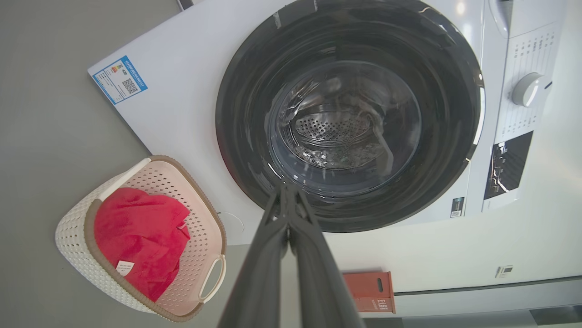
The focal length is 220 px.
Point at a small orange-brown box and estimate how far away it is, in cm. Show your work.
Position in the image: (369, 291)
Edges: (368, 271), (370, 312)
Size in the image = sqrt((370 - 368)^2 + (312 - 271)^2) = 41 px
Actual size ≈ 26.7 cm
Distance from the camera = focal length * actual size / size in the image = 220 * 26.7 / 41 = 143.3 cm
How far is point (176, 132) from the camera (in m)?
0.487
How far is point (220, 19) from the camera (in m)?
0.348
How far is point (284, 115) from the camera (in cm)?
44.9
